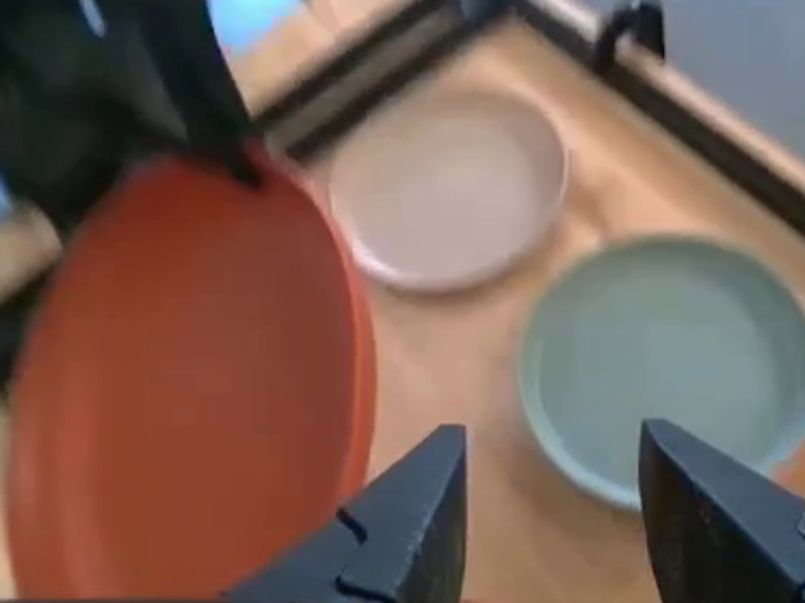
Input: How far ahead, along the approach direction, is the pale blue-green plate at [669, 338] from the gripper fingers in centimeters? Digits only.
Output: 33.7
Input: sideways offset the pale blue-green plate vs gripper
Use centimeters.
Output: right 10.9
